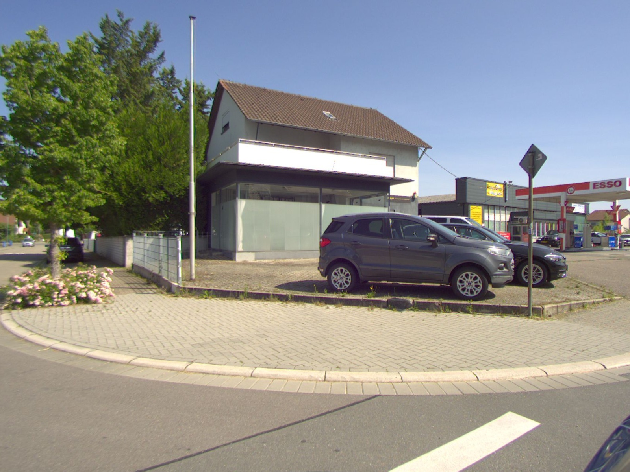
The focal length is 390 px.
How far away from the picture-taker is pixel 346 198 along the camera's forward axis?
71.4ft

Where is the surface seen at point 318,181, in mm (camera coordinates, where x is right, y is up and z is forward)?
(155, 2305, 16975)

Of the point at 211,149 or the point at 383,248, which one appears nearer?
the point at 383,248

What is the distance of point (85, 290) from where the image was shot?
8.62m

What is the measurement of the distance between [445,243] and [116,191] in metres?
15.3

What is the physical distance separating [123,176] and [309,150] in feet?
26.9

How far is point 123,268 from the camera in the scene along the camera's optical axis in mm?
18681

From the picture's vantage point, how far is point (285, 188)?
19253mm

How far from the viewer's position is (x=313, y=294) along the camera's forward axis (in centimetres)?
805

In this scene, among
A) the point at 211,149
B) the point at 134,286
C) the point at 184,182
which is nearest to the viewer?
the point at 134,286

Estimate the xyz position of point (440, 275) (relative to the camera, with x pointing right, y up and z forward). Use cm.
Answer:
(238, -72, 739)

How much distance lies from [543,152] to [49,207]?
32.7 ft

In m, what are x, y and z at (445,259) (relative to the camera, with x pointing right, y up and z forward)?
(2.47, -0.44, 7.39)

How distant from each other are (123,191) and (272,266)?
8.33m

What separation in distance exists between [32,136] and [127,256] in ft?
32.9

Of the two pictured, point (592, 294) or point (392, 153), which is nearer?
point (592, 294)

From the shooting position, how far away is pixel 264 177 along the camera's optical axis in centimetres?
1575

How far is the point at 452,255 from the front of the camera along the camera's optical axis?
7318mm

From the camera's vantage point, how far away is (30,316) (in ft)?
23.7

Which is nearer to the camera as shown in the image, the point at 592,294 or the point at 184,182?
the point at 592,294

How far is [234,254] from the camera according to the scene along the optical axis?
15.5 m

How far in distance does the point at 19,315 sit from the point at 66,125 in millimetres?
3871

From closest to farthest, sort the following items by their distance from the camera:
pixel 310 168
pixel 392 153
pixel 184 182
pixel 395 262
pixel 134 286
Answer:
pixel 395 262, pixel 134 286, pixel 310 168, pixel 184 182, pixel 392 153
